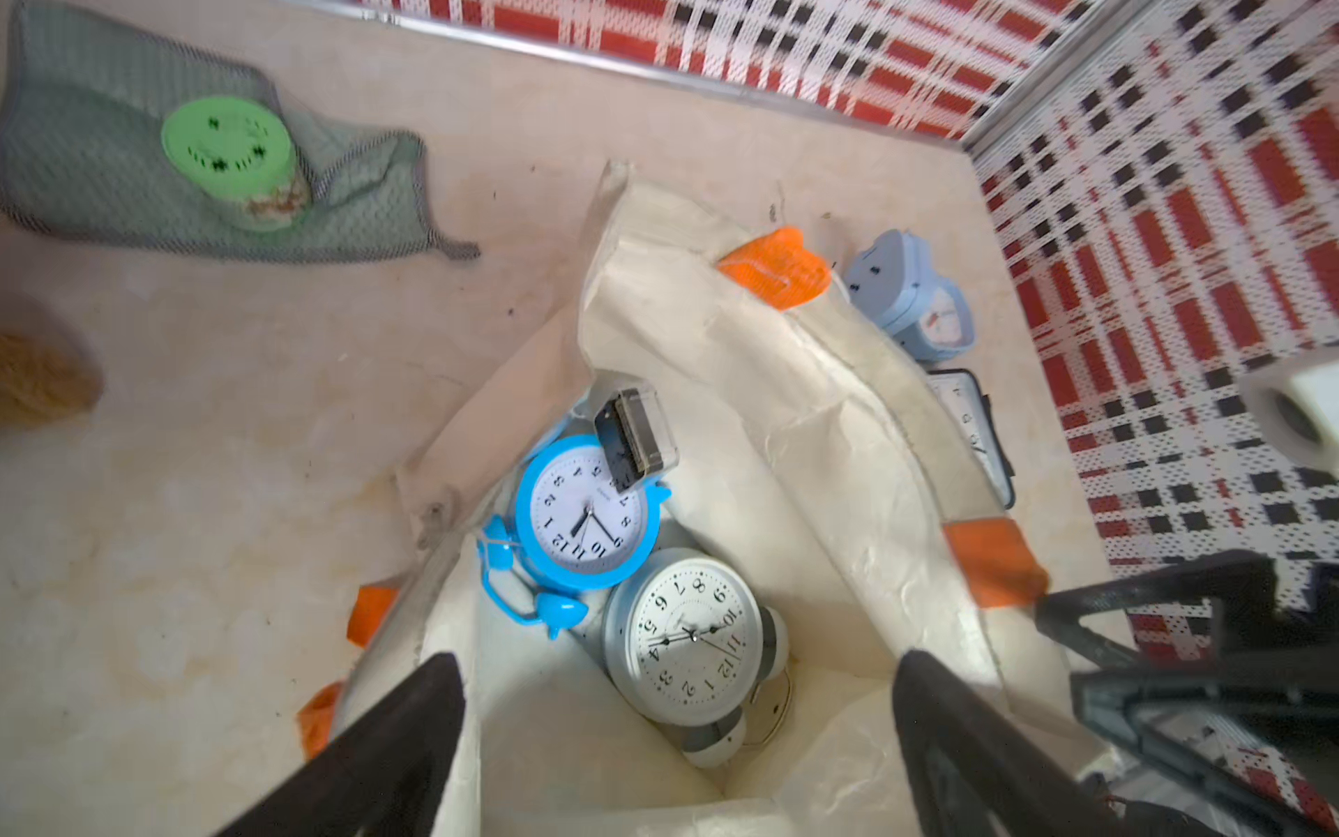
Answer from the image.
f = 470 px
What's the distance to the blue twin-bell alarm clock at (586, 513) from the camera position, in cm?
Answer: Approx. 34.6 centimeters.
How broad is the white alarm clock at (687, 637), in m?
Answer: Approx. 0.119 meters.
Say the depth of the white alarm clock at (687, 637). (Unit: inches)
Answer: Approx. 13.2 inches.
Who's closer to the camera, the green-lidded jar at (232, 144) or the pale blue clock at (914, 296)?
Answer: The green-lidded jar.
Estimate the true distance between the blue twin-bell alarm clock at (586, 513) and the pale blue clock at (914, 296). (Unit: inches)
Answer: Approx. 14.2 inches.
